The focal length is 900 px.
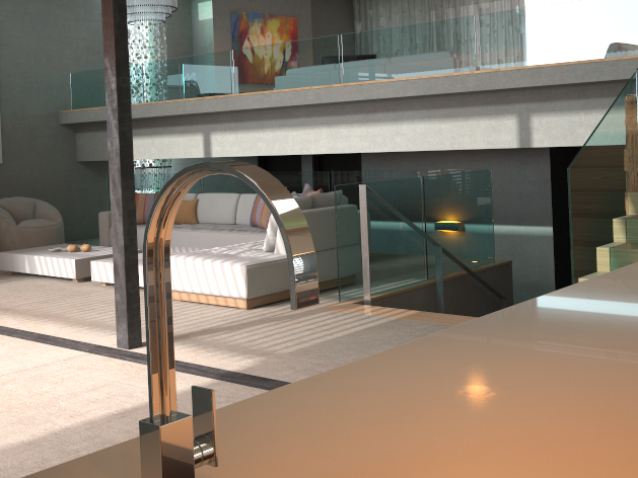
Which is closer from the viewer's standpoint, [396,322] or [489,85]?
[396,322]

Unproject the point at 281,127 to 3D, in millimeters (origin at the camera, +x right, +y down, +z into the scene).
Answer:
(-450, -1348, 10726)

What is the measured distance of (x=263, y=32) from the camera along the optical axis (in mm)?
15672

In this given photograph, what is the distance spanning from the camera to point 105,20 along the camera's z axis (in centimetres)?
587

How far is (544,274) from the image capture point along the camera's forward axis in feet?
35.1

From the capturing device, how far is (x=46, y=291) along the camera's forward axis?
8.67 metres

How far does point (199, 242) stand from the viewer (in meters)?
10.1

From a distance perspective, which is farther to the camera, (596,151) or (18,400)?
(596,151)

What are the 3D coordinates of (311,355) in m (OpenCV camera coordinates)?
(-0.05, 0.73, 5.77)

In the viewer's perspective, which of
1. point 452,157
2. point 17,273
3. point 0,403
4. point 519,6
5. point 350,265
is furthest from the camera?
point 519,6

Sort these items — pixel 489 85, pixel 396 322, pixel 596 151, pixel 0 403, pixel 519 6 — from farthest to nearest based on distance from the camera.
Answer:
1. pixel 519 6
2. pixel 489 85
3. pixel 396 322
4. pixel 596 151
5. pixel 0 403

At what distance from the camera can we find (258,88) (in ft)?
35.3

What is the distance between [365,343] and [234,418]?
4.58 metres

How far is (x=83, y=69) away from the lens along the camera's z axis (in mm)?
13306

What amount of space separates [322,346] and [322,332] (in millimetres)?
435

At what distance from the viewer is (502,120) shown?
8955 mm

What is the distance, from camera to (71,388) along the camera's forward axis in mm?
5215

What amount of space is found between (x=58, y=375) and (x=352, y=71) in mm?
5507

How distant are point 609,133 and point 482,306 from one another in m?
3.20

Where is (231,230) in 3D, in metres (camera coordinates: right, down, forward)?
(-0.96, -0.10, 9.88)

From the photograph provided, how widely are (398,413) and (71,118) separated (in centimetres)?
1205

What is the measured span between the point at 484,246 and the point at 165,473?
862cm

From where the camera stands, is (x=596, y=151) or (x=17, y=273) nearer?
(x=596, y=151)
